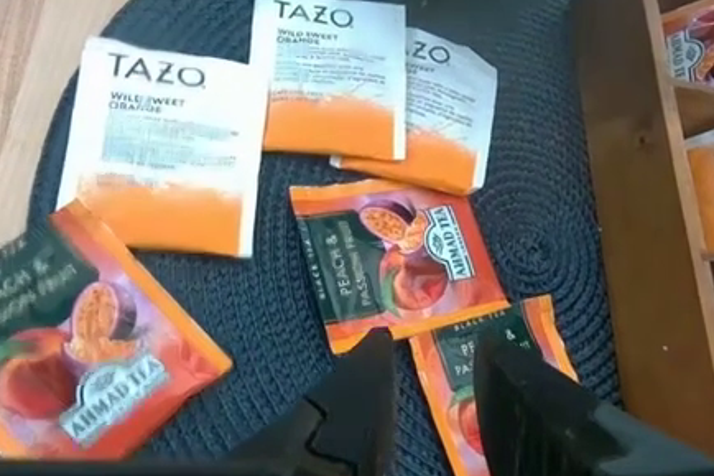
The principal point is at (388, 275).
1. Determine where the orange sachet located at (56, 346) lies with respect to the gripper's fingertips, reporting x, y, z in mm with camera axes x right, y down, z forward.
(-112, 5, 55)
